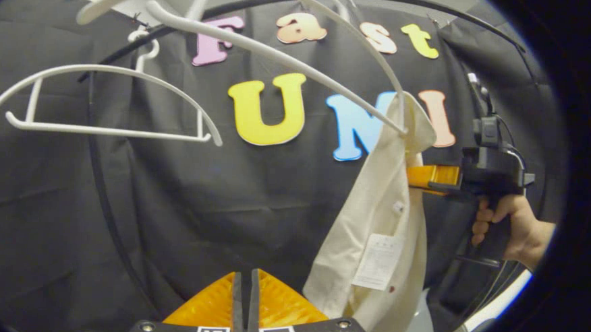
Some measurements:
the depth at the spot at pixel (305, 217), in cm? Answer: Close to 81.6 cm.
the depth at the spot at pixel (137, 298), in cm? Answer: Close to 58.6 cm.
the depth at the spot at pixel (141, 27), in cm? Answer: Close to 87.6 cm.
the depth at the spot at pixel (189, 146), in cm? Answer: Close to 81.7 cm.
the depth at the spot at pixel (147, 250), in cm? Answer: Close to 77.1 cm.
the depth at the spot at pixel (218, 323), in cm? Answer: Close to 7.2 cm.
